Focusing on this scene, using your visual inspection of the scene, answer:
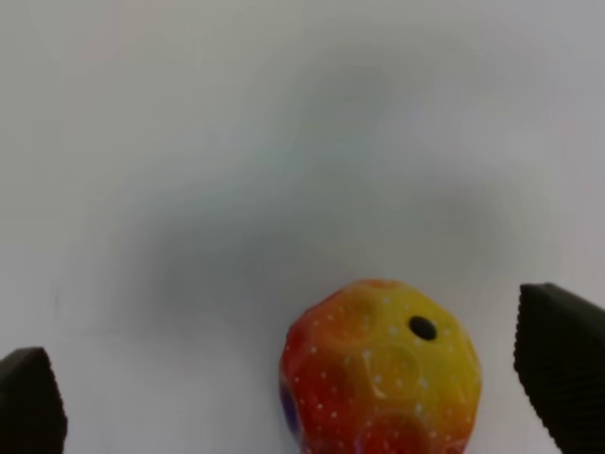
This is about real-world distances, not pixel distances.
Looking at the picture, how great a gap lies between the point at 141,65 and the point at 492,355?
192 millimetres

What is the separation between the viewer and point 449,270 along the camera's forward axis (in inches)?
9.02

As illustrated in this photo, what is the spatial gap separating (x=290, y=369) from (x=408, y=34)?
17.9 centimetres

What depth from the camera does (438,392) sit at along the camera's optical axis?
0.538 feet

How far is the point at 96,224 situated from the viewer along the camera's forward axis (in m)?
0.225

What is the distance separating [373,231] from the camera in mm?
234

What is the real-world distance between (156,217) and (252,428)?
90mm

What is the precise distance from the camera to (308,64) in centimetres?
26.5

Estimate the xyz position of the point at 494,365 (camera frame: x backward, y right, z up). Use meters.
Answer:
(-0.214, 0.073, -0.050)

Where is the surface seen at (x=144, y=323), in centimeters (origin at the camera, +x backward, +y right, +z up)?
(-21.1, -5.7, -3.4)

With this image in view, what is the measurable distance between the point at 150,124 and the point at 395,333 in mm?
142

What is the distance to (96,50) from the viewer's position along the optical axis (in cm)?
25.8

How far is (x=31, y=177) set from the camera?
231mm

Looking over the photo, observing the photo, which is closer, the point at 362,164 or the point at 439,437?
the point at 439,437

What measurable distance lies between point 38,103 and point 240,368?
0.142 m

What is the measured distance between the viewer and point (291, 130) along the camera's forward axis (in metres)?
0.251

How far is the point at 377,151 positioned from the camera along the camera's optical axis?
0.819ft

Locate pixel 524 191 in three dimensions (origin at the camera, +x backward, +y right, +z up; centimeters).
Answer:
(-24.6, 9.6, 1.7)

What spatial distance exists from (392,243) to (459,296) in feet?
0.109

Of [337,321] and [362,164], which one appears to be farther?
[362,164]

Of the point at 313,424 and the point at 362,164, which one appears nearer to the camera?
the point at 313,424
